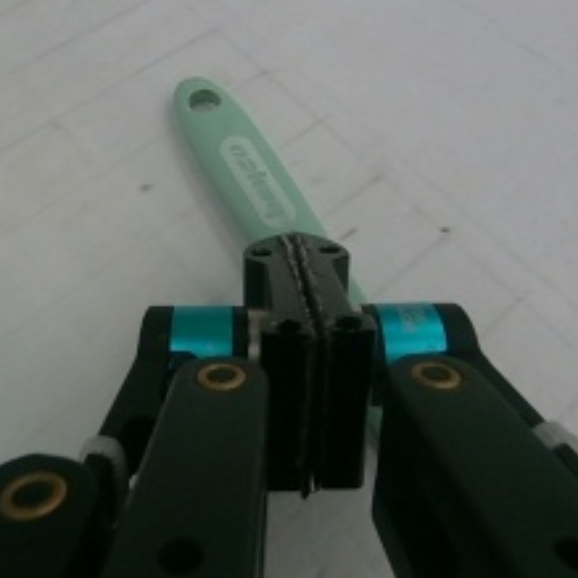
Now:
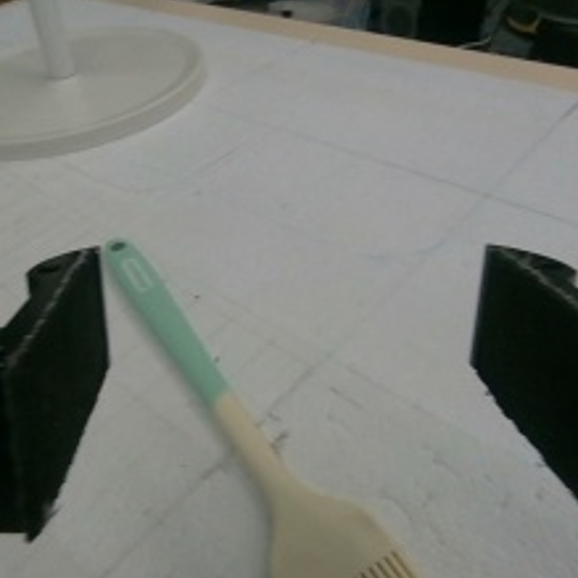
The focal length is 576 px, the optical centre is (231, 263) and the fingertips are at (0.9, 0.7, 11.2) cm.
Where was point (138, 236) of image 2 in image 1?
[312, 61]
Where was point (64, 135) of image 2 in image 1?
out of view
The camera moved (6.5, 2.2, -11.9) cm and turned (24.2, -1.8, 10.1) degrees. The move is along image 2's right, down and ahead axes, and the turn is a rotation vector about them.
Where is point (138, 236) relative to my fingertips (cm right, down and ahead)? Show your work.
Same point in image 1: (312, 61)
Lens distortion: small
Without the rotation = (312, 61) rotated by (-24.2, 1.8, -10.1) degrees = (312, 299)
Parallax in x = 312 - 138 = 174 px
Pixels from centre = 312 - 231 = 81 px
Depth = (focal length * move right - pixels from centre * move ahead) / parallax = (576 * 6.5 - 81 * (-11.9)) / 174 = (3744 - (-963.9)) / 174 = 4707.9 / 174 = 27.1 cm
Right of the camera = (x - centre x) * depth / focal length = (138 - 231) * 27.1 / 576 = -4.4 cm
Down from the camera = (y - centre y) * depth / focal length = (236 - 263) * 27.1 / 576 = -1.3 cm
Offset = (right, down, depth) - fingertips = (-4.4, -1.3, 27.1) - (0.9, 0.7, 11.2) = (-5.3, -2.0, 15.9) cm
Between the fingers? no
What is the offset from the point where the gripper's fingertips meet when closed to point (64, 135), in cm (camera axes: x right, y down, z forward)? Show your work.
Same point in image 1: out of view, so can't triangulate
Depth by eye: about 33.9 cm
Right of the camera = (x - centre x) * depth / focal length = (64 - 231) * 33.9 / 576 = -9.8 cm
Down from the camera = (y - centre y) * depth / focal length = (135 - 263) * 33.9 / 576 = -7.5 cm
Offset = (right, down, depth) - fingertips = (-9.8, -7.5, 33.9) - (0.9, 0.7, 11.2) = (-10.7, -8.2, 22.7) cm
Between the fingers? no
